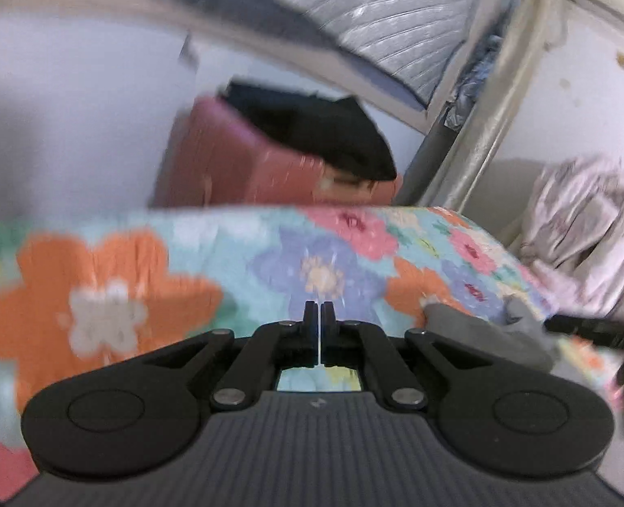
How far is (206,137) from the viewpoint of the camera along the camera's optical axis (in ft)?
1.474

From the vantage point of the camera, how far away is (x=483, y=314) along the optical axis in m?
0.419

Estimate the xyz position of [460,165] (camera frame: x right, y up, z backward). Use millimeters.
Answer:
(585, 340, -1064)

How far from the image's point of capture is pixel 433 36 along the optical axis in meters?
0.769

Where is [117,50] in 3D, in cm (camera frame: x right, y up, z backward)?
(-34.6, 35.2, -36.3)

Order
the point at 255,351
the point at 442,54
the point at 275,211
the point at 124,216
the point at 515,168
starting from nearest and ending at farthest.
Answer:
the point at 255,351 → the point at 124,216 → the point at 275,211 → the point at 442,54 → the point at 515,168

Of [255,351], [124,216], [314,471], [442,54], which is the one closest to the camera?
[314,471]

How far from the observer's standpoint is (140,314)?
0.187 m

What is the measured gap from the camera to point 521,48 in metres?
0.802

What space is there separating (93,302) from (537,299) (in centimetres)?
83.9

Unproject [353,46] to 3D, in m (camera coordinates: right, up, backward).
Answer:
(0.107, 0.536, -0.653)

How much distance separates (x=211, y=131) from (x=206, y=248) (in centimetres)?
26.7

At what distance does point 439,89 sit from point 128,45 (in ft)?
3.640

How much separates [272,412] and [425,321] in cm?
31.1

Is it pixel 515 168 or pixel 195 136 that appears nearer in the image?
pixel 195 136

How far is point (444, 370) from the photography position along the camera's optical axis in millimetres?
72

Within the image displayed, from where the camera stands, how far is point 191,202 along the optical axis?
0.480 metres

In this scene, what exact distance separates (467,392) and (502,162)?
1611 millimetres

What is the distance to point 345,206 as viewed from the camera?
0.497m

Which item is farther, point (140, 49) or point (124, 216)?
point (140, 49)

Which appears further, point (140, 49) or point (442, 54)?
point (442, 54)

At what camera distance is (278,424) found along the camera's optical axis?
0.056 m

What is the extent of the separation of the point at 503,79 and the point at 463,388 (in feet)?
4.269
